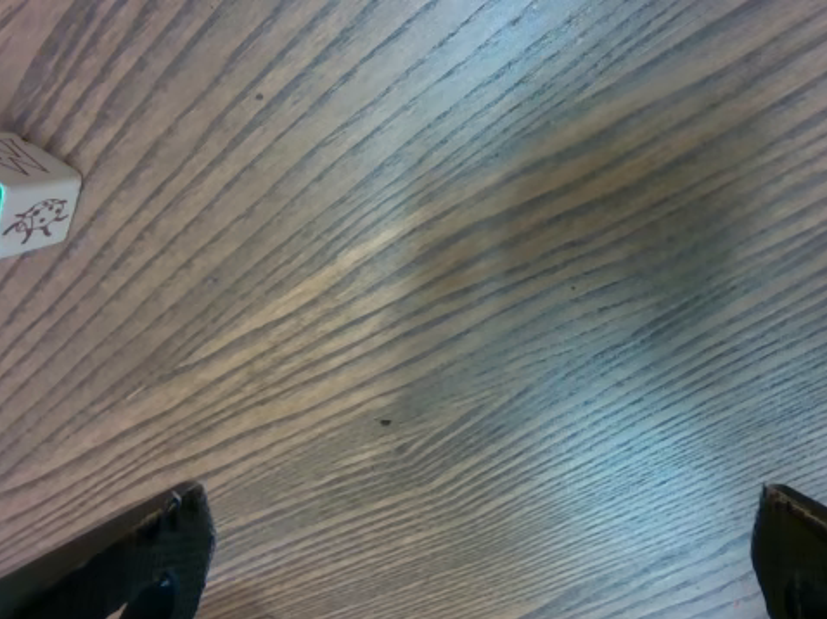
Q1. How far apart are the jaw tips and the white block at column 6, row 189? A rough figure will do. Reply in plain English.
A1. About 181 mm straight-line.

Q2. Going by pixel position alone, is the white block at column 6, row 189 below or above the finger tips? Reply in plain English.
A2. The white block at column 6, row 189 appears above the finger tips in the frame.

